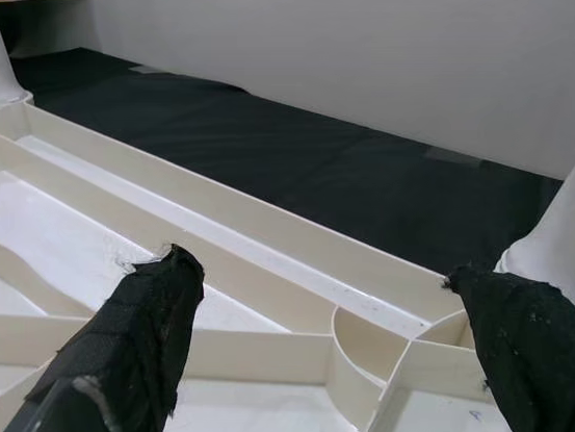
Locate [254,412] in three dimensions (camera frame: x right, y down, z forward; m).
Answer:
(-0.015, 0.092, 0.197)

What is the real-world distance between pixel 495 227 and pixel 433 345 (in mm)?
237

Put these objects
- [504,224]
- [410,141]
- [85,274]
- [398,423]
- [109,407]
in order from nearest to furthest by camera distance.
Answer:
[109,407], [398,423], [85,274], [504,224], [410,141]

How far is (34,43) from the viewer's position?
2.655ft

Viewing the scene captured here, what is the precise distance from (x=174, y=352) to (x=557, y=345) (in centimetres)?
6.9

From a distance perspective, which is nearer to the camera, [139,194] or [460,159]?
[139,194]

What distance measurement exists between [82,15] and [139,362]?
94.5 centimetres

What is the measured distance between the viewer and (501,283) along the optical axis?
85 mm

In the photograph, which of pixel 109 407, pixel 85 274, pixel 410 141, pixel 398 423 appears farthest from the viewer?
pixel 410 141

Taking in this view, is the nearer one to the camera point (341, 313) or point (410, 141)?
point (341, 313)

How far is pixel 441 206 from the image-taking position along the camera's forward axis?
0.419 meters

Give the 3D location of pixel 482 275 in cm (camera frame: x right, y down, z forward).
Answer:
(4.4, 1.3, 9.3)

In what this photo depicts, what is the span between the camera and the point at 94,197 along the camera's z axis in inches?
12.84

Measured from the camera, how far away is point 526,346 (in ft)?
0.243

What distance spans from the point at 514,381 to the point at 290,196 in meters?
0.346

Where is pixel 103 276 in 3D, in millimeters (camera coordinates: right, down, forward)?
(-115, 38, 270)

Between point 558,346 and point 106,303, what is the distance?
0.077m

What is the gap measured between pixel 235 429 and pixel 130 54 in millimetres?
795

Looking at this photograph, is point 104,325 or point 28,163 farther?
point 28,163

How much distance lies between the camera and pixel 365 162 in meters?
0.497

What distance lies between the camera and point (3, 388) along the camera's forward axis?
188mm

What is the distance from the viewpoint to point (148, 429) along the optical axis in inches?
2.83

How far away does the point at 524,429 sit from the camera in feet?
0.234
